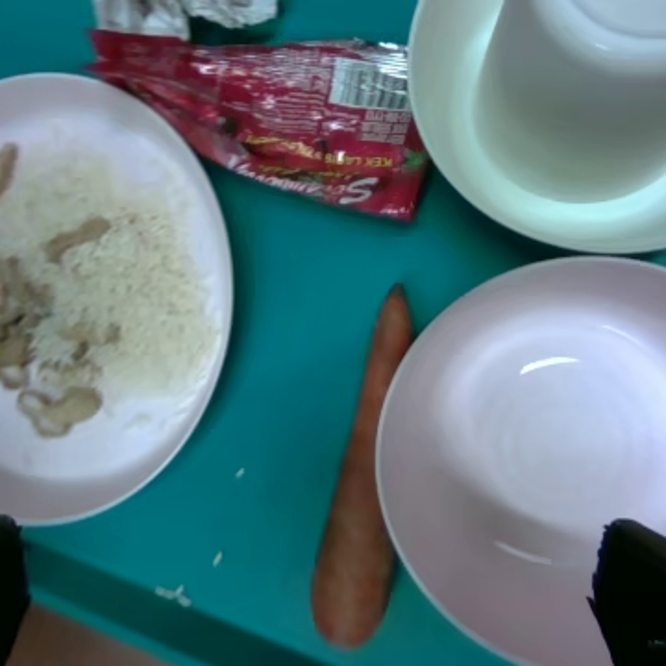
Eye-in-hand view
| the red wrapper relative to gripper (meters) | left: 0.008, then up: 0.052, then forward: 0.175 |
